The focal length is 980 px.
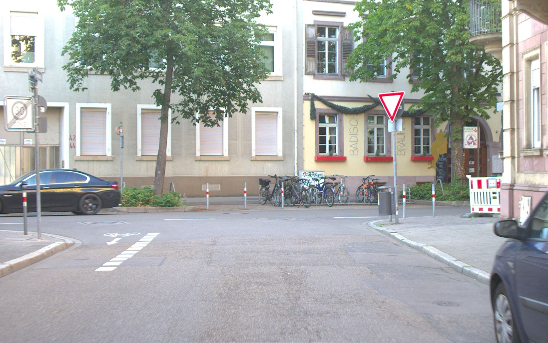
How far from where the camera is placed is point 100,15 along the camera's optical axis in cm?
3204

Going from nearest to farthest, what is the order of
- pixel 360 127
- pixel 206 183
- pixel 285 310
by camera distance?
pixel 285 310
pixel 206 183
pixel 360 127

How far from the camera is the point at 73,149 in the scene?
39.3 metres

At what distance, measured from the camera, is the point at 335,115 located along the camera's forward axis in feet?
143

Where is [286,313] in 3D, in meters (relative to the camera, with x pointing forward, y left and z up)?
(9.92, -0.14, -1.47)

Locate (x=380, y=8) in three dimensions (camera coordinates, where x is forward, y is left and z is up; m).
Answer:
(40.28, -4.47, 6.54)

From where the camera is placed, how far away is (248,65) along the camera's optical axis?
3423 cm

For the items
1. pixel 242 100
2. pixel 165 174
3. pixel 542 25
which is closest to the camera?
pixel 542 25

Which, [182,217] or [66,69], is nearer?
[182,217]

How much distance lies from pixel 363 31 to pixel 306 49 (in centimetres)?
301

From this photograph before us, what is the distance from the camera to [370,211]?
32.5m

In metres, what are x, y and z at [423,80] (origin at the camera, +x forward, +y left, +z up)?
(45.10, -6.97, 4.00)

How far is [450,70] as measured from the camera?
3833 cm

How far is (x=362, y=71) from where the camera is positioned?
43743mm

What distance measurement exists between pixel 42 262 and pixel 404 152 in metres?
30.5

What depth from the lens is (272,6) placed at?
34.8 meters

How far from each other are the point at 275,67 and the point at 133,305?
24889 mm

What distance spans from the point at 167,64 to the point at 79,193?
378 inches

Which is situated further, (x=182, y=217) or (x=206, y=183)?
(x=206, y=183)

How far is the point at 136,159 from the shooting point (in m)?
39.8

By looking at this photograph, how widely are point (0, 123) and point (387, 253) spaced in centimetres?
2531

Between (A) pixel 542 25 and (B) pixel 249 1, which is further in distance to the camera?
(B) pixel 249 1

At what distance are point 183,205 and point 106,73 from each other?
8328mm
